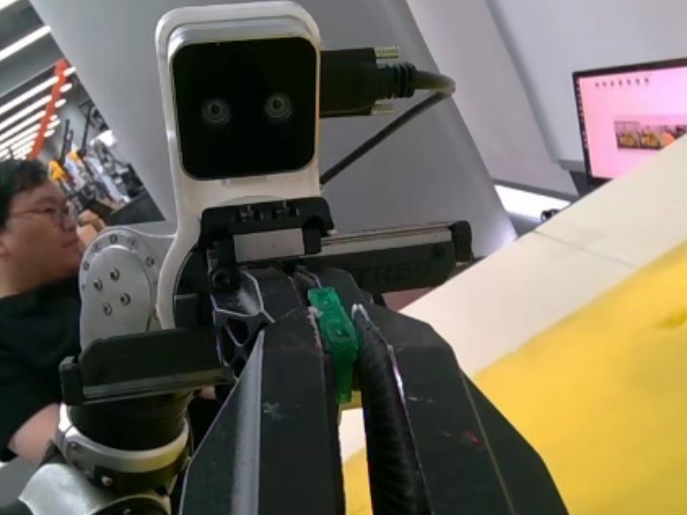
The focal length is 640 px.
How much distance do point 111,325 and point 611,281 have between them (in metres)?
0.432

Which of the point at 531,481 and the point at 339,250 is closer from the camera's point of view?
the point at 531,481

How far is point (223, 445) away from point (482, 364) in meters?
0.488

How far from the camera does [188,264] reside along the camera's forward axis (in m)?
0.188

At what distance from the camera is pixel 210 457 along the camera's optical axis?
0.215ft

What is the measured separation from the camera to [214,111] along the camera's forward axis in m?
0.177

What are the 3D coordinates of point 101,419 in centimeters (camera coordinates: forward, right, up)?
(28.5, -11.2, -7.5)

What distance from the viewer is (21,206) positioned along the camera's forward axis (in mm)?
947

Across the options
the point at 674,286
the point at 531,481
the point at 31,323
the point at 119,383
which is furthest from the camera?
the point at 31,323

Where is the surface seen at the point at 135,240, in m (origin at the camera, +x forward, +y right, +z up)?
(0.270, -0.090, 0.007)

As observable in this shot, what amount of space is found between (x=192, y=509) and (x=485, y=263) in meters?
0.678

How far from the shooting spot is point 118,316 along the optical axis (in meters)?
0.273

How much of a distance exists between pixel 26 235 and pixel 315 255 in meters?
0.905

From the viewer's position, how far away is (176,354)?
174 mm

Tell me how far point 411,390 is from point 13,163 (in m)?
1.047

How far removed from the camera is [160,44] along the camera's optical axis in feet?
0.570

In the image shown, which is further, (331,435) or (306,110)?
(306,110)

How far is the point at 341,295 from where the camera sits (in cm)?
13.6

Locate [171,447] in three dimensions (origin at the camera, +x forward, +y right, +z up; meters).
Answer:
(0.305, -0.084, -0.094)

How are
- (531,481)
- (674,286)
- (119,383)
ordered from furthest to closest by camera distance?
(674,286)
(119,383)
(531,481)

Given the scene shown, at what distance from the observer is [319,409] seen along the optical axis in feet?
0.223

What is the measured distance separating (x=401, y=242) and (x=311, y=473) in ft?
0.443

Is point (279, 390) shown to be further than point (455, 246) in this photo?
No
